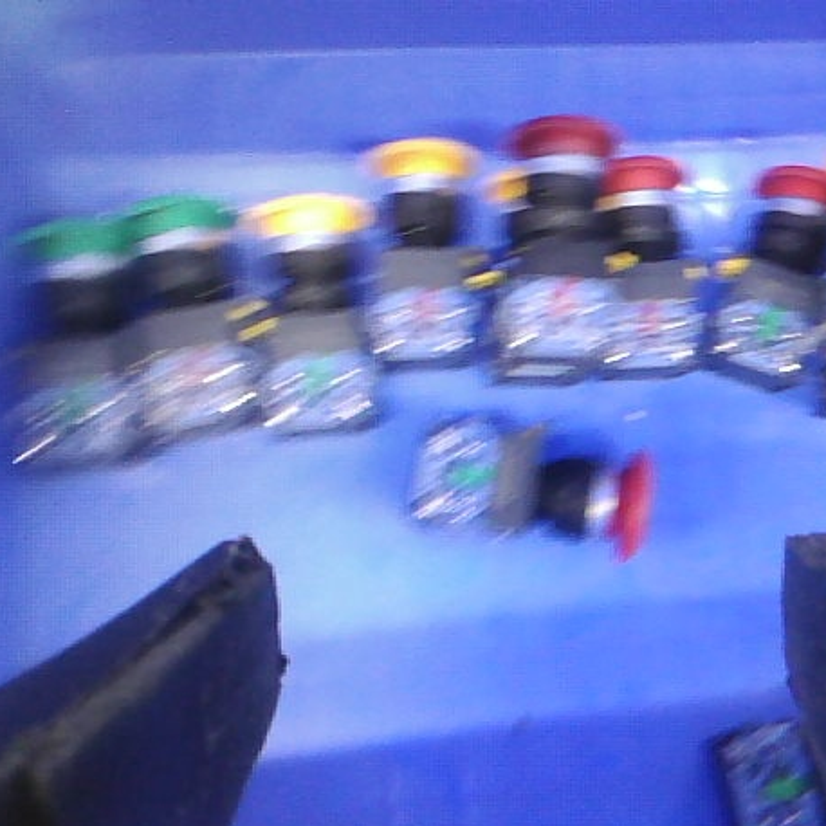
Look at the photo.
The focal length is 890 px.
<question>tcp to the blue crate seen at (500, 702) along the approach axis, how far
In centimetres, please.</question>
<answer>14.2 centimetres</answer>
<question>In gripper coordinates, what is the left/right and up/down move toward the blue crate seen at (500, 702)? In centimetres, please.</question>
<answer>left 0.7 centimetres / down 12.5 centimetres</answer>
